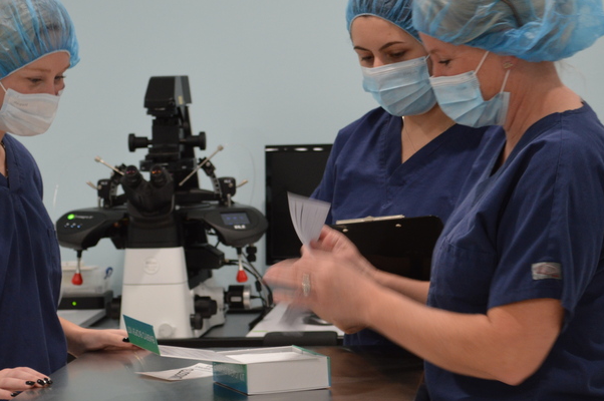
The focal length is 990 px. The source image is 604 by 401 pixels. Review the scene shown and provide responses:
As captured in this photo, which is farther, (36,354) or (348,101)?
(348,101)

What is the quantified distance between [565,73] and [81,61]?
7.66ft

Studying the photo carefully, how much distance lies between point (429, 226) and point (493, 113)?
1.01 ft

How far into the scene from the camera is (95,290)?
317 centimetres

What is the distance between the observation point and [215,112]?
345cm

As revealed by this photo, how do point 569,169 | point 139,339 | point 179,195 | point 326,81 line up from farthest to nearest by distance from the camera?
point 326,81
point 179,195
point 139,339
point 569,169

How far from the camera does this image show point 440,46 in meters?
1.40

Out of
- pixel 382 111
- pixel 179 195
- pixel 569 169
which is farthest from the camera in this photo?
pixel 179 195

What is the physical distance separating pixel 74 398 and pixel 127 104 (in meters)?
2.08

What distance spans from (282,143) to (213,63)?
14.5 inches

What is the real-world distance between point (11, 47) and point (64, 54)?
4.9 inches

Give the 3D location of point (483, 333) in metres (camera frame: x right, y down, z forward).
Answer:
(0.23, 0.17, 1.25)

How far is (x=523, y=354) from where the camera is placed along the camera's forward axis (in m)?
1.24

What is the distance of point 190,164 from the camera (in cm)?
299

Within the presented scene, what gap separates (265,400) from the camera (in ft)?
4.74

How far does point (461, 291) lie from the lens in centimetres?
134

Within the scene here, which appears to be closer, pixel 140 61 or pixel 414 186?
pixel 414 186

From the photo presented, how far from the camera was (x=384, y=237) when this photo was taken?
1658 millimetres

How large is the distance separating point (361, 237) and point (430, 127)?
34 cm

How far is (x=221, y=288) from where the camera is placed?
9.95 feet

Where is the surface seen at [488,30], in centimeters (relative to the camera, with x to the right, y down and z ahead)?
(25, -23, 134)

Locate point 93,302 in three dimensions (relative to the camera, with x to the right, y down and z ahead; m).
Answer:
(-0.66, 0.33, 3.15)

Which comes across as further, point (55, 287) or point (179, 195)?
point (179, 195)
